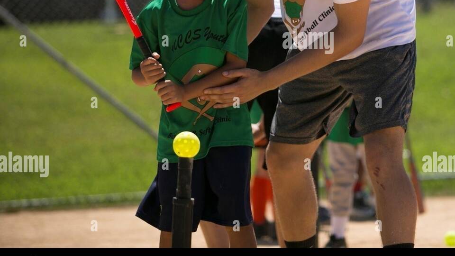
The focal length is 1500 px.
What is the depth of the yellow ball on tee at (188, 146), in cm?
499.6
